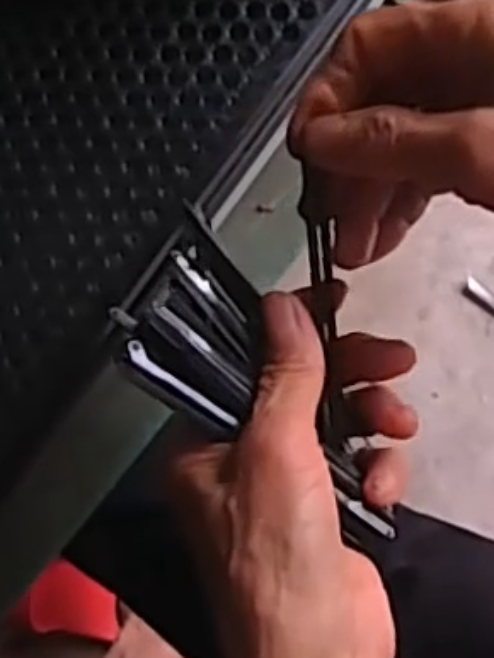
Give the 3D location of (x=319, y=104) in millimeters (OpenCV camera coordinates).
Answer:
(25, -77, 345)

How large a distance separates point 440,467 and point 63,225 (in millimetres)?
743

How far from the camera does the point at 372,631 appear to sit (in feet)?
1.010

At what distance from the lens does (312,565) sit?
29.7cm

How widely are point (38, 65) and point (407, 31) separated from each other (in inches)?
6.31

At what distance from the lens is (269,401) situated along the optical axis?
328mm

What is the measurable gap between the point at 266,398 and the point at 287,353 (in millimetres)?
19

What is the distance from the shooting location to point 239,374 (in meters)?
0.340

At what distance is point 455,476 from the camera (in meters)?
1.059

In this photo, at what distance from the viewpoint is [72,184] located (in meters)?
0.397

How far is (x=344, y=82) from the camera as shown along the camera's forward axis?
13.40 inches

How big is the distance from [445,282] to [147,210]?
0.758 m

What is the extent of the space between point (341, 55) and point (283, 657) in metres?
0.195

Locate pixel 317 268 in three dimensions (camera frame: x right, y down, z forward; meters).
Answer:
(0.025, -0.021, 0.351)

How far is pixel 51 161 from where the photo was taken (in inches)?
15.70

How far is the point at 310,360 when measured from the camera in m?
0.336

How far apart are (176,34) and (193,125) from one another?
0.041 meters

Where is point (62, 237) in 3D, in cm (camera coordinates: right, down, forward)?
(-7.2, -3.6, 39.3)
